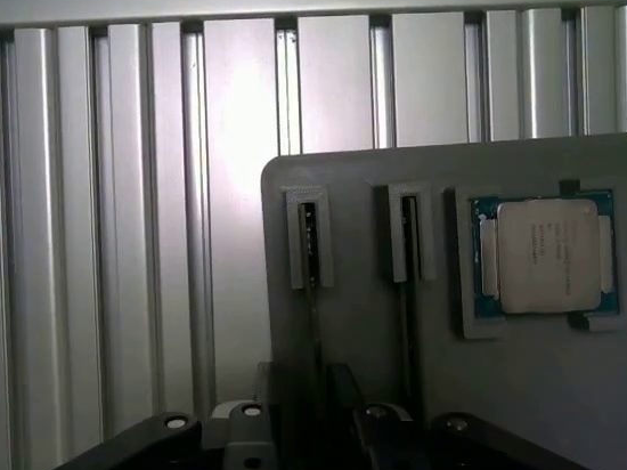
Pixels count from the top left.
Can you estimate how wide the square processor at (545, 259) actually is (m)? Answer: 0.053
